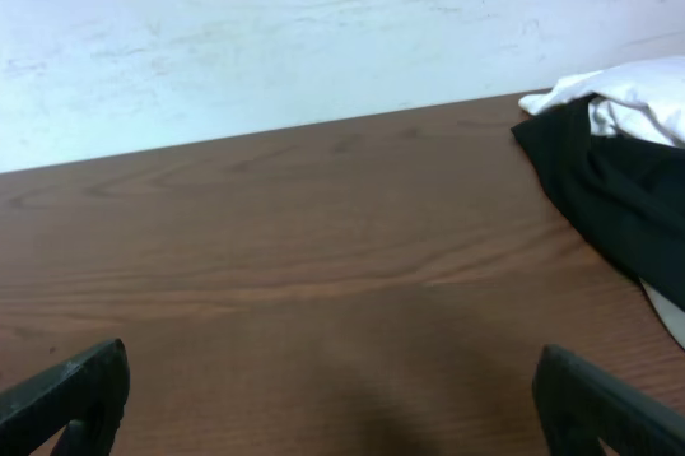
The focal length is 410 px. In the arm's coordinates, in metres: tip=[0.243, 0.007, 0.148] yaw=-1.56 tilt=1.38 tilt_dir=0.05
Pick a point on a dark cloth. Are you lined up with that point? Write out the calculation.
Dark cloth: pixel (638, 192)
Where the gripper would land if it went straight down: below the picture
Error right in the picture ≈ 0.206 m
Error up in the picture ≈ 0.206 m
Picture right, in the arm's axes = (cos(yaw), sin(yaw)) = (cos(-1.56), sin(-1.56)) = (0.011, -1.000)
Picture up, in the arm's axes = (-sin(yaw), cos(yaw)) = (1.000, 0.011)
Move = error right × picture right + error up × picture up = 0.206 × (0.011, -1.000) + 0.206 × (1.000, 0.011) = (0.208, -0.204) m
New position = tip + move = (0.243, 0.007) + (0.208, -0.204) = (0.451, -0.197) m
Distance to move = √(0.208² + (-0.204)²) = 0.291 m
Lined up (within 0.02 m)? 0.291 ≥ 0.02, so no
